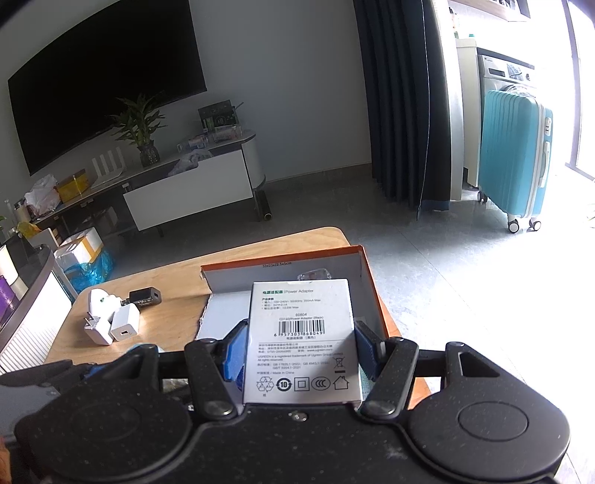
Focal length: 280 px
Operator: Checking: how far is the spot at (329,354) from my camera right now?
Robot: 10.9 cm
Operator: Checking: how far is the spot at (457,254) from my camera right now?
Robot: 96.4 cm
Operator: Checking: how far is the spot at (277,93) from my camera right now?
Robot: 134.0 cm
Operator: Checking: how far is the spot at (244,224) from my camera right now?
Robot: 139.7 cm
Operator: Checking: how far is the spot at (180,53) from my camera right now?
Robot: 104.9 cm
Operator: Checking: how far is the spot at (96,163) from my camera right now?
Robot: 125.6 cm
